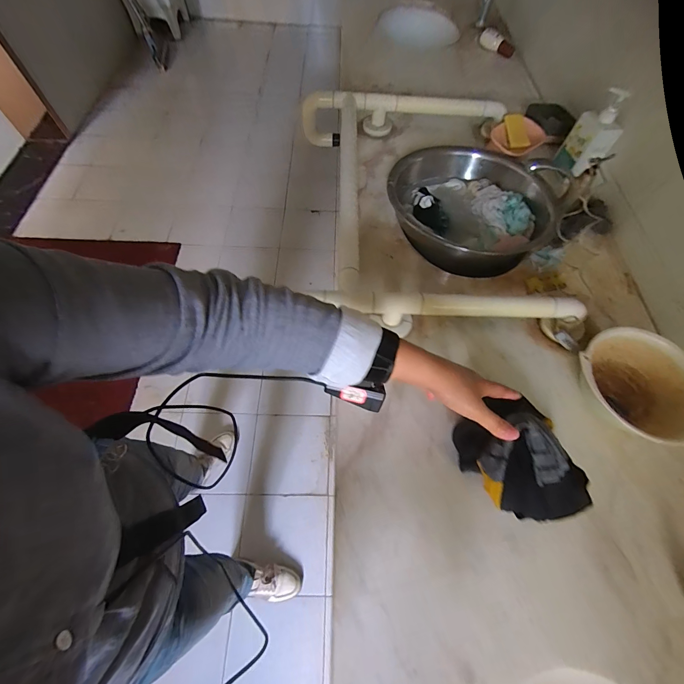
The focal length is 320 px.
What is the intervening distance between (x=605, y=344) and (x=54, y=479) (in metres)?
0.703

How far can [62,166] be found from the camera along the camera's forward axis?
6.471 ft

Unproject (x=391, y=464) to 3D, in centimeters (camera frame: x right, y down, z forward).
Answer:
(7.6, 18.5, 48.3)

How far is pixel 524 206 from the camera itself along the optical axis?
699 mm

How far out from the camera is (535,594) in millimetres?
413

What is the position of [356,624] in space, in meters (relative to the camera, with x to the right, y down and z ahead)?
(0.018, 0.344, 0.388)

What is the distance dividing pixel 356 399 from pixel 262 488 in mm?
1019

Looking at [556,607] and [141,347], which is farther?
[556,607]

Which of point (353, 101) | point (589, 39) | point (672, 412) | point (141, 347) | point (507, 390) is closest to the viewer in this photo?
point (141, 347)

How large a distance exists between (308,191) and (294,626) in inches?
77.14

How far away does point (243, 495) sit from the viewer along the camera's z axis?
3.850 feet

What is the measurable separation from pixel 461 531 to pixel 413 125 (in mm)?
930

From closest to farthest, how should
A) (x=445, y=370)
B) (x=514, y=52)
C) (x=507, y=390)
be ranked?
(x=445, y=370), (x=507, y=390), (x=514, y=52)

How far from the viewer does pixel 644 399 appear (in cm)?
51.4

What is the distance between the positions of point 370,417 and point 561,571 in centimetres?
31.9

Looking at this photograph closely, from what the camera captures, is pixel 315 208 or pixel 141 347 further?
pixel 315 208

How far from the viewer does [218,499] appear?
115.1 centimetres

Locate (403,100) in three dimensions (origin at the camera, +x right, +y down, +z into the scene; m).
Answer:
(0.149, -0.584, 0.771)

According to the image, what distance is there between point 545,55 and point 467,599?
1388mm

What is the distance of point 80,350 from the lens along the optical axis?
7.30 inches

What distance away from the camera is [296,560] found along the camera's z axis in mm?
1081

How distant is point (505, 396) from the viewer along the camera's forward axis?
0.394 metres

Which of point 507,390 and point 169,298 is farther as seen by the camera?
point 507,390
